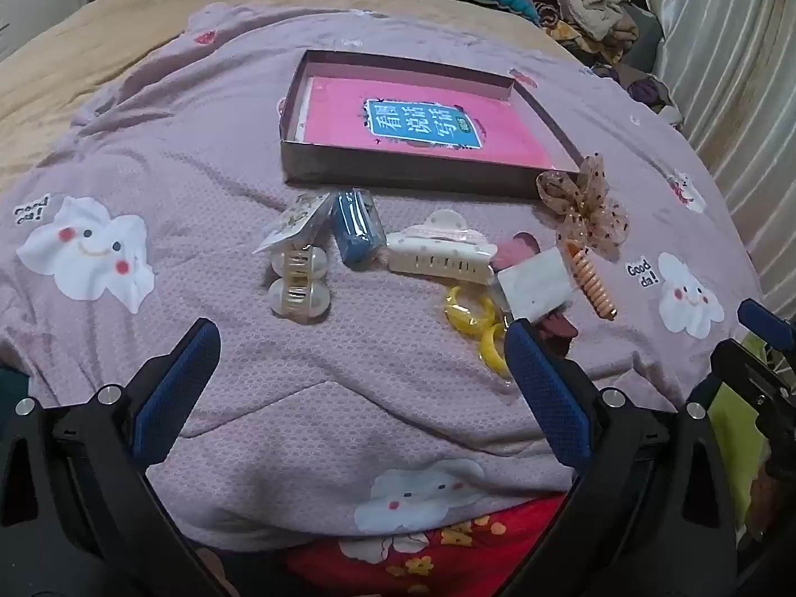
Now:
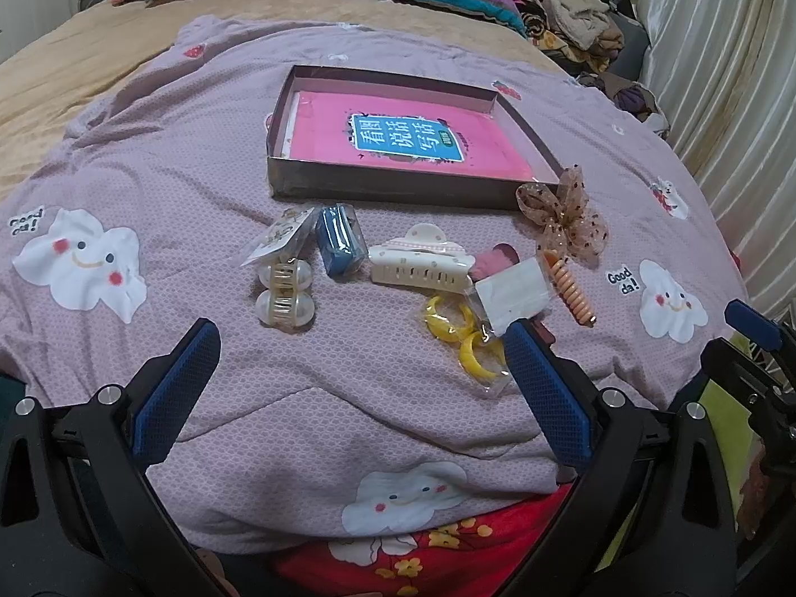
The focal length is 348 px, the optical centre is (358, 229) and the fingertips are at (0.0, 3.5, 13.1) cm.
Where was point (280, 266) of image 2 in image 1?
[294, 254]
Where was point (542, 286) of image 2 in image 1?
[563, 277]
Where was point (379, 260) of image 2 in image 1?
[397, 248]
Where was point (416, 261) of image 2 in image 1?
[436, 249]
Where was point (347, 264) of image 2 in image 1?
[364, 252]
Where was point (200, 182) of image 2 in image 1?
[211, 167]
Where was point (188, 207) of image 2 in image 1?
[198, 192]
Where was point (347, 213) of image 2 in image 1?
[364, 199]
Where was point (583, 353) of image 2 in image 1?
[604, 347]
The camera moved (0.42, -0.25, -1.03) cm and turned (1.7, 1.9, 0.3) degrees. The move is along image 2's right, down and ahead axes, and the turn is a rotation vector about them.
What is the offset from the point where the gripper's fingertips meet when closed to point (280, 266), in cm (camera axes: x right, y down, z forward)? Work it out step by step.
Match in image 1: (294, 254)
Lens distortion: small
Corrected for the turn = (294, 254) rotated by (-1.7, -1.9, -0.3) degrees = (282, 265)
Parallax in x = 282 - 280 = 2 px, too small to triangulate
Depth ≈ 21.0 cm
Right of the camera = (x - centre x) × depth / focal length = (280 - 358) × 21.0 / 348 = -4.7 cm
Down from the camera = (y - centre y) × depth / focal length = (266 - 229) × 21.0 / 348 = 2.2 cm
Offset = (right, down, depth) - fingertips = (-4.7, 2.2, 21.0) - (0.0, 3.5, 13.1) = (-4.7, -1.3, 7.9) cm
Is that point where the fingertips would close? no
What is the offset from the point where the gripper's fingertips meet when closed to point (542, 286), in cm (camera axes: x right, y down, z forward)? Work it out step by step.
Match in image 1: (563, 277)
Lens distortion: too large to triangulate
Depth ≈ 23.6 cm
Right of the camera ≈ 14.0 cm
Down from the camera ≈ 4.4 cm
Offset = (right, down, depth) - fingertips = (14.0, 4.4, 23.6) - (0.0, 3.5, 13.1) = (14.0, 0.9, 10.5) cm
Is that point where the fingertips would close? no
